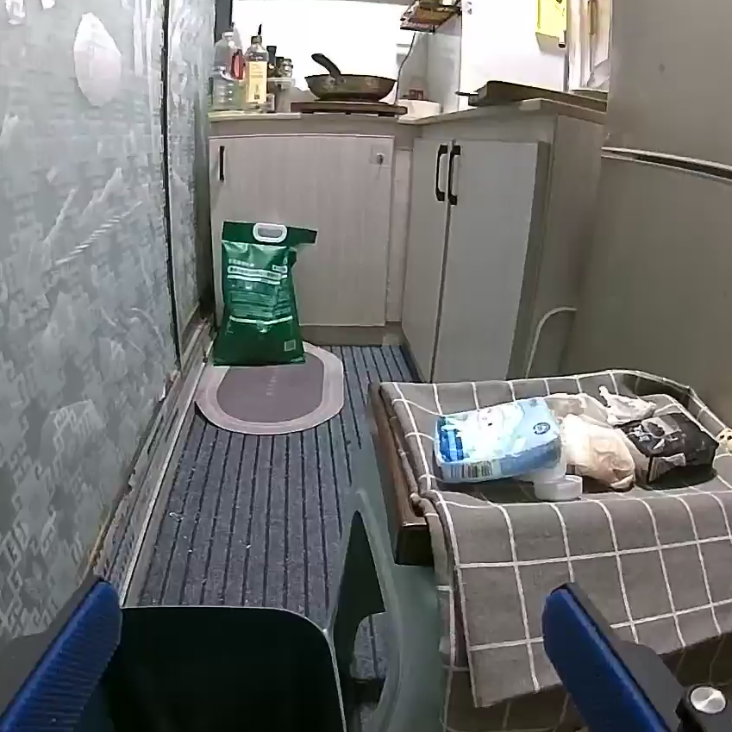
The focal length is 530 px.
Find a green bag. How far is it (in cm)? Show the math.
Position in the image: (257, 331)
Edges: (258, 365), (269, 222)
Span in the image = sqrt((269 - 258)^2 + (365 - 222)^2) = 143 px
True span: about 42.6 cm
Distance = focal length * true span / span in the image = 530 * 42.6 / 143 = 157.9 cm
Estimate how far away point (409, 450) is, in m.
0.34
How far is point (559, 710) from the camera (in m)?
0.23
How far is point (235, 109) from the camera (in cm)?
134.0
